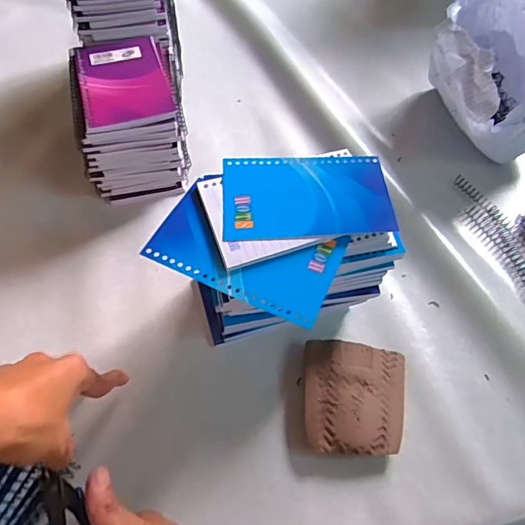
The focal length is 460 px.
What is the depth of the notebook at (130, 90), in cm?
45.9
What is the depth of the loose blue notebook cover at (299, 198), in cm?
35.6
